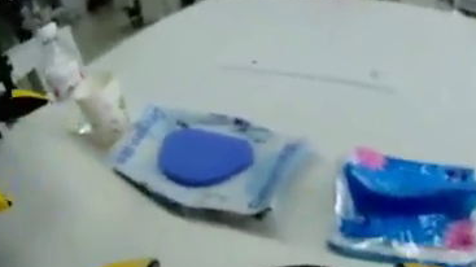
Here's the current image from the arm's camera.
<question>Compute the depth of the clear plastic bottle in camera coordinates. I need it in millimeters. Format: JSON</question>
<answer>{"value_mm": 291}</answer>
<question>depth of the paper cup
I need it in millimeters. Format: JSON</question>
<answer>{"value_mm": 280}</answer>
